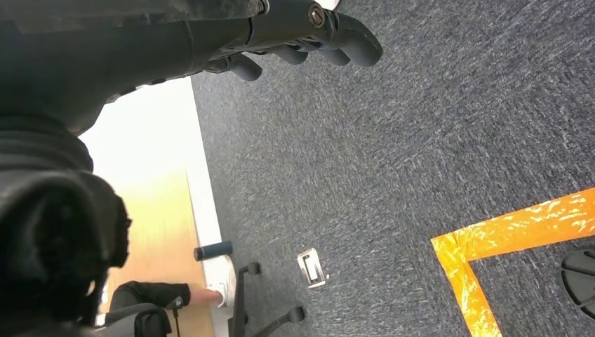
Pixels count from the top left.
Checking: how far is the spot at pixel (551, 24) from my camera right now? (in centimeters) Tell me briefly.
It's about 34.1cm away.

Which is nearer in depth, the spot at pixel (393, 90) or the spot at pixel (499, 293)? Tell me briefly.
The spot at pixel (499, 293), I think.

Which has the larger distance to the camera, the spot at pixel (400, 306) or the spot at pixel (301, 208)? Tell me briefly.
I'd go with the spot at pixel (301, 208).

